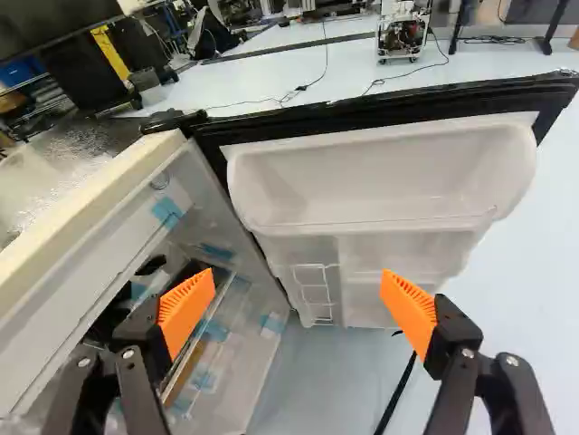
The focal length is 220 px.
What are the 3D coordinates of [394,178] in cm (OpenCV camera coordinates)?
(14.6, -7.1, 32.7)

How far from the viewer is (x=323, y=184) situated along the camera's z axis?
1.154 ft

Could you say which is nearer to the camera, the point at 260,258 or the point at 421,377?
the point at 260,258

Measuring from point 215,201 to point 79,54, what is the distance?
3791 millimetres

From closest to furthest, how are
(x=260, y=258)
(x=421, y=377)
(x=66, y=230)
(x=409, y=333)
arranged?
(x=409, y=333), (x=66, y=230), (x=260, y=258), (x=421, y=377)

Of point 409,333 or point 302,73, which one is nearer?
point 409,333

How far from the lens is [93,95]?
279.6 cm

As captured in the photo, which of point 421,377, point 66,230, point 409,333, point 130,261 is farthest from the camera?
point 421,377

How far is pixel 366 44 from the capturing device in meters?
3.15

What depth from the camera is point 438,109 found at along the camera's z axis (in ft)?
0.79

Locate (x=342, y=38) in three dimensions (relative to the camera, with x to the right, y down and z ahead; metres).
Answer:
(0.736, -3.163, 3.606)

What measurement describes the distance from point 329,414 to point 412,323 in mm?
750

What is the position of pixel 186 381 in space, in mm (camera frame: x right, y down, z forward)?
(-288, 401, 549)

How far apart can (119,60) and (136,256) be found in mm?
4406

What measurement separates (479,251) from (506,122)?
0.96 metres

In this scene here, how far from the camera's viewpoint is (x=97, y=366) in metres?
0.10

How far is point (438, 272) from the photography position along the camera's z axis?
0.44 meters

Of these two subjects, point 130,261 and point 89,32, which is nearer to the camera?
point 130,261

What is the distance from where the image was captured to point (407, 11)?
7.099ft

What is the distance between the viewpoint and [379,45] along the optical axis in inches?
97.44

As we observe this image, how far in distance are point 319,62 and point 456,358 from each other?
376.7cm

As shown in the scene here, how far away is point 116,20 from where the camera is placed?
2.37 meters

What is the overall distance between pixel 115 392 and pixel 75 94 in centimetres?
418.3
